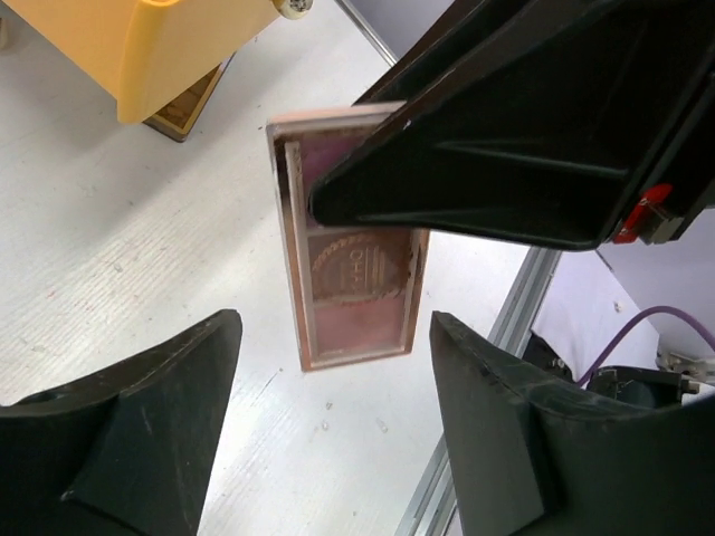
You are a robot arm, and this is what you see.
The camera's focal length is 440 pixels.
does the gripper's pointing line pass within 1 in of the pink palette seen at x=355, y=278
yes
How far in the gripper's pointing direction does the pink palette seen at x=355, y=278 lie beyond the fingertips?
8 mm
